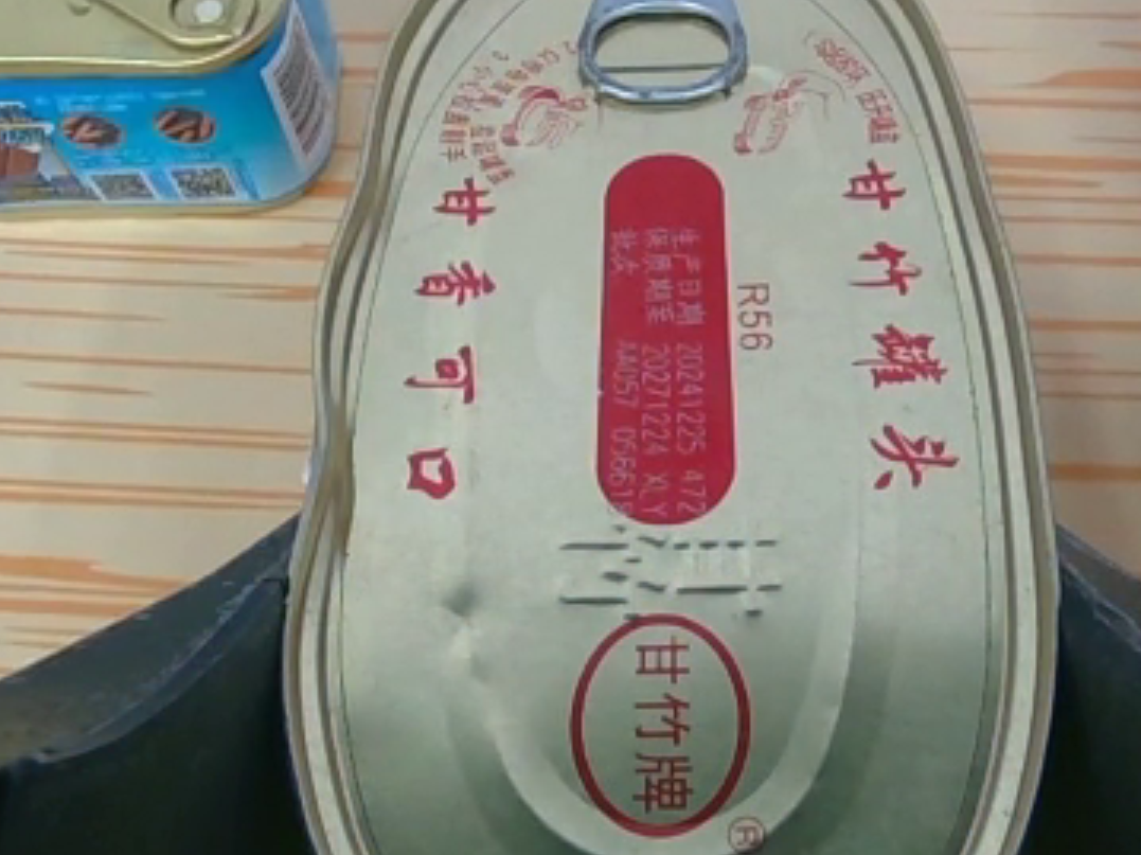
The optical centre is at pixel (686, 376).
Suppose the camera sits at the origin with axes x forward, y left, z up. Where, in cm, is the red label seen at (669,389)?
(11.6, 0.2, -0.1)
